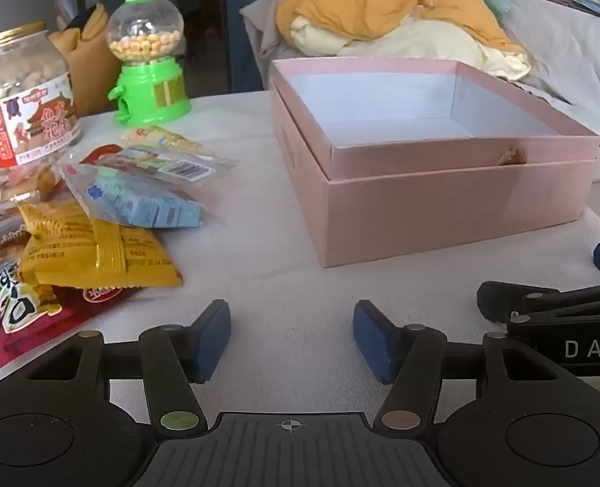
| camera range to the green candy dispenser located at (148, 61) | 342 mm |
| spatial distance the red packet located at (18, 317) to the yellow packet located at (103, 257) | 54 mm |
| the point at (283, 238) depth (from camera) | 214 mm |
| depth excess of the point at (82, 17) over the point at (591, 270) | 964 mm |
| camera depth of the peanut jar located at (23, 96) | 257 mm |
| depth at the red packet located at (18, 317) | 137 mm |
